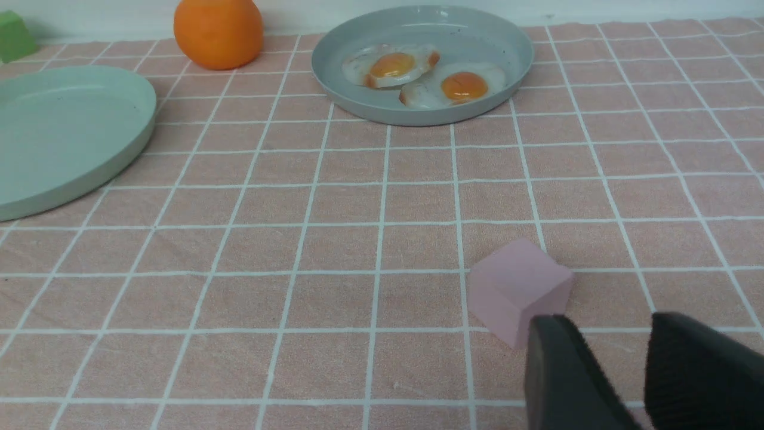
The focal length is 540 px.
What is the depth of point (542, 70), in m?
0.46
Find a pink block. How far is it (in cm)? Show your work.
Location: (518, 282)
Endpoints: (484, 324), (550, 257)
Apparent size = √((550 - 484)² + (324 - 257)²) = 94 px
True size ≈ 4.7 cm
Depth = focal length × true size / apparent size = 540 × 4.7 / 94 = 27.0 cm
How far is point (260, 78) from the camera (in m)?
0.48
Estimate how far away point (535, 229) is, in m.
0.33
